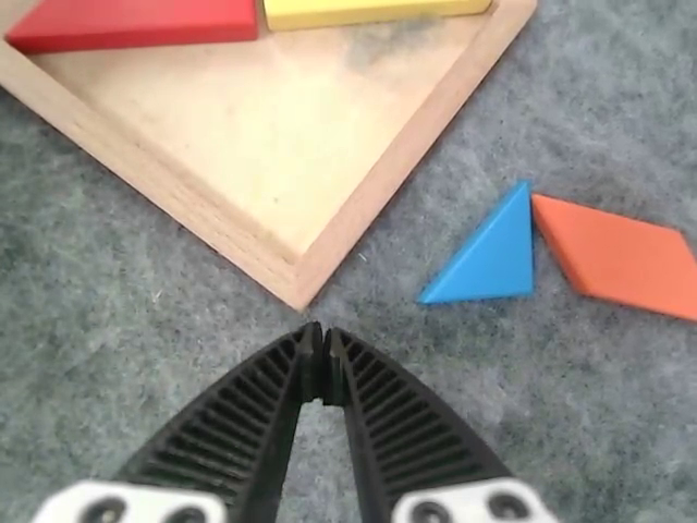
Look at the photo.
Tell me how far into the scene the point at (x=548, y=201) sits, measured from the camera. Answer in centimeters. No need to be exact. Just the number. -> 15
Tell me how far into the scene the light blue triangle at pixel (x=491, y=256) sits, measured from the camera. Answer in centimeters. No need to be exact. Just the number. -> 15
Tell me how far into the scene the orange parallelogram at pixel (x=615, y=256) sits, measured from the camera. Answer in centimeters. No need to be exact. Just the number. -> 15
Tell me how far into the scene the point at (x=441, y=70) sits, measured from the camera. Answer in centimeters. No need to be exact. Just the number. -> 16
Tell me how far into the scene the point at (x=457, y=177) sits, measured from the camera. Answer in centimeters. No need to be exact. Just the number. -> 16
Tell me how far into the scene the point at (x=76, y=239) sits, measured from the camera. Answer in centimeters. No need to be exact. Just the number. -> 15
